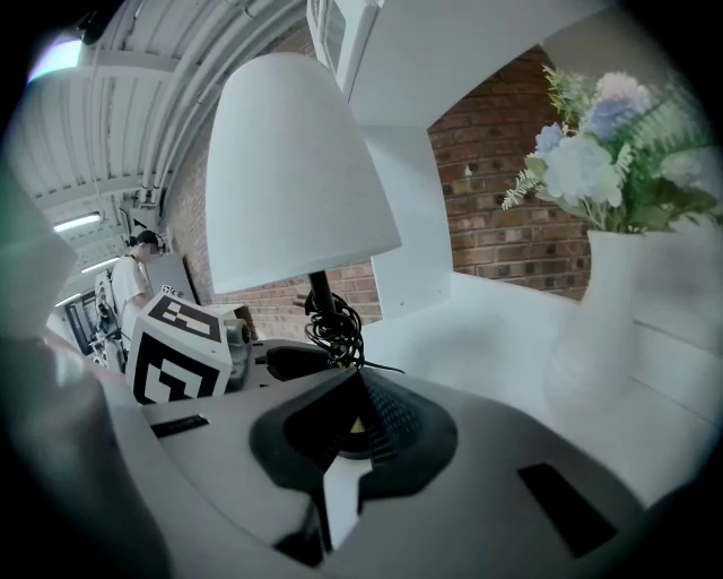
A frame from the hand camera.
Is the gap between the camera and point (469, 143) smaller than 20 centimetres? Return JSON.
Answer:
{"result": false}
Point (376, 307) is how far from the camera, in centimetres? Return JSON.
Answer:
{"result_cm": 72.8}
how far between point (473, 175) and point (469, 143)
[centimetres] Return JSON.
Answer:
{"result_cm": 11.2}
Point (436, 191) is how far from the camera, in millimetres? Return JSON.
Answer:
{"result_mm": 400}
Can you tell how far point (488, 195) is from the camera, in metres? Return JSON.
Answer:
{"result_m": 0.429}
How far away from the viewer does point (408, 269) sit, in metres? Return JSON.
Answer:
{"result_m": 0.426}
